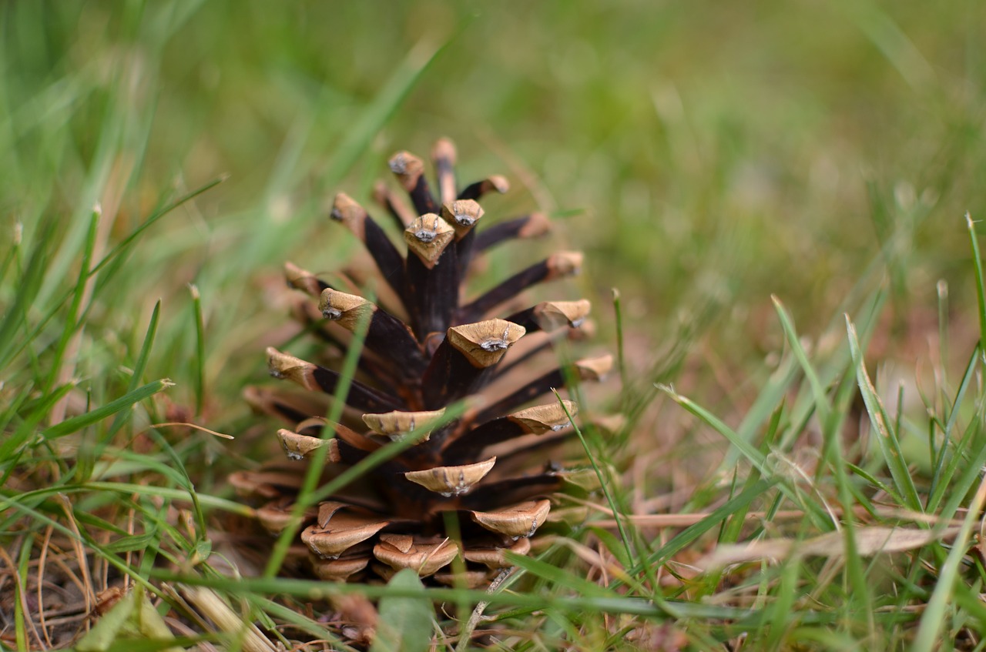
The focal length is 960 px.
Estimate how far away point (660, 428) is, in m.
0.154
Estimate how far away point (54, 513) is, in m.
0.118
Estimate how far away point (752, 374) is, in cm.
16.2
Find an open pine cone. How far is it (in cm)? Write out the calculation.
Pixel: (420, 392)
Endpoints: (393, 573), (451, 148)
Span in pixels = √((451 - 393)² + (573 - 148)²) = 429 px
Physical span ≈ 5.4 cm
Distance = focal length · physical span / span in pixels = 960 · 5.4 / 429 = 12.1 cm
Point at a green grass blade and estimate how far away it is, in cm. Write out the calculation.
Pixel: (106, 409)
Endpoints: (45, 436), (171, 381)
Span in pixels = √((171 - 45)² + (436 - 381)²) = 137 px
Physical span ≈ 1.6 cm
Distance = focal length · physical span / span in pixels = 960 · 1.6 / 137 = 11.2 cm
